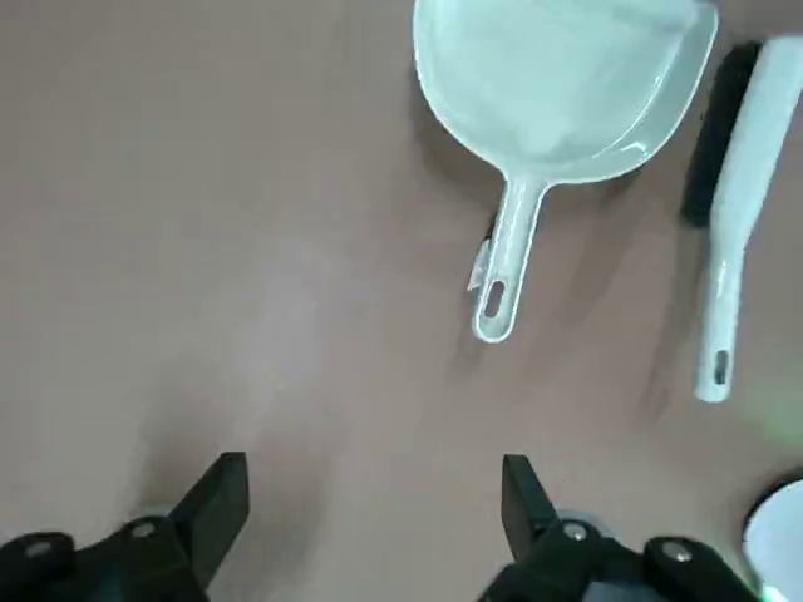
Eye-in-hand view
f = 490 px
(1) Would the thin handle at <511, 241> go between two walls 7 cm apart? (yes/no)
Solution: Yes.
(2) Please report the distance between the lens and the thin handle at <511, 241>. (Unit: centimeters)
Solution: The depth is 36.9 cm.
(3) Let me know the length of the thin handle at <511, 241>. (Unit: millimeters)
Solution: Best guess, 128 mm.
